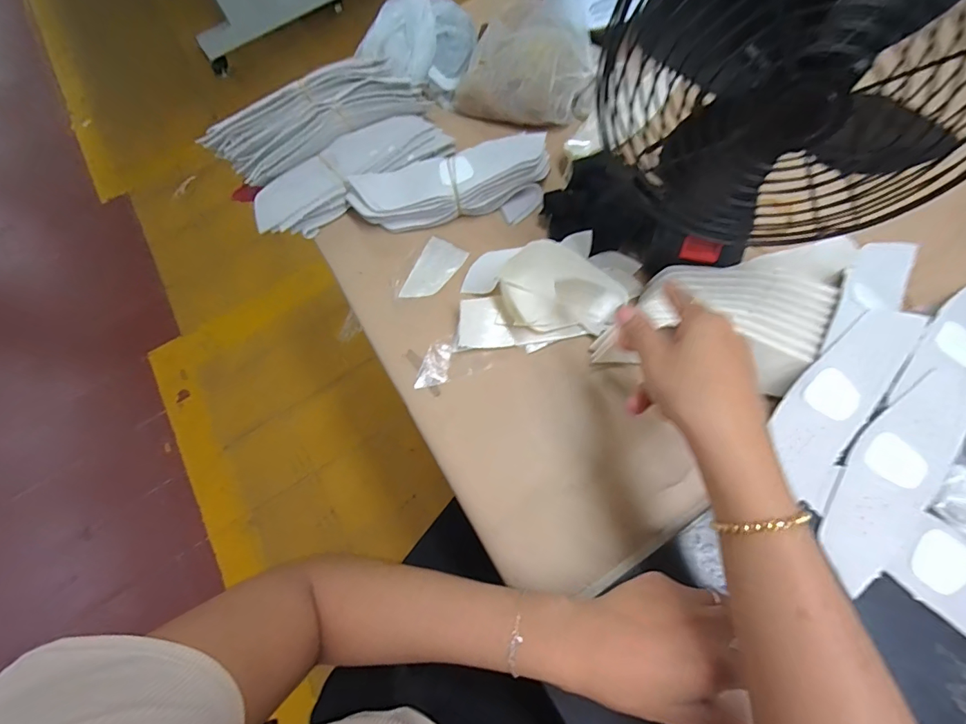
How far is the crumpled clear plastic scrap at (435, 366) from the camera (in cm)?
42.4
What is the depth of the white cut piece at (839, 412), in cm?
35.0
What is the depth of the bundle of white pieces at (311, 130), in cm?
47.7
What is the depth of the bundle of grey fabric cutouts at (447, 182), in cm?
46.5
